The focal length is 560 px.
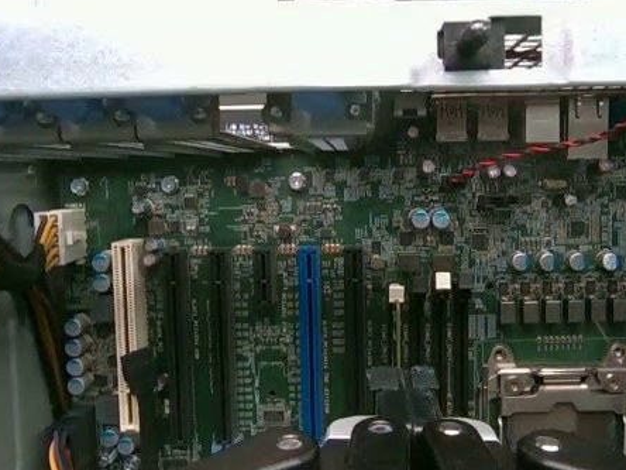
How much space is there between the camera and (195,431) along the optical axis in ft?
0.90

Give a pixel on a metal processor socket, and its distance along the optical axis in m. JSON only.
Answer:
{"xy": [563, 387], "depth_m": 0.251}

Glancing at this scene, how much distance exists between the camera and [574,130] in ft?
0.71

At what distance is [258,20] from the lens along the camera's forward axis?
0.10 metres

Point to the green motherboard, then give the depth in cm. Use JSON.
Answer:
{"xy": [381, 270], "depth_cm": 25.8}

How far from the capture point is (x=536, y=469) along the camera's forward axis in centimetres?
9.2

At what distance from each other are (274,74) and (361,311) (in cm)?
16.7

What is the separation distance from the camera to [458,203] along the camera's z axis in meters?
0.25

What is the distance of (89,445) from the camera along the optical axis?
0.27 metres

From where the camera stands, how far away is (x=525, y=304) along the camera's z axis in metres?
0.25

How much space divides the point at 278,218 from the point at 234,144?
6.9cm

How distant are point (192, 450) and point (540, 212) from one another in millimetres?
199

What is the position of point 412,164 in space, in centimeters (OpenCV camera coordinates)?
(4.6, -3.3, 25.1)

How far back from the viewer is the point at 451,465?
0.09 m

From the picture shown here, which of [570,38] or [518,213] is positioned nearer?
[570,38]

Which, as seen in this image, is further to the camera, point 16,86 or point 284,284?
point 284,284

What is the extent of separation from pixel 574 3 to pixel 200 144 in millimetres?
123

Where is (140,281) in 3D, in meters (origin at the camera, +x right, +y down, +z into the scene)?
(-0.078, 0.021, 0.261)

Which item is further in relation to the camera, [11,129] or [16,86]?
[11,129]
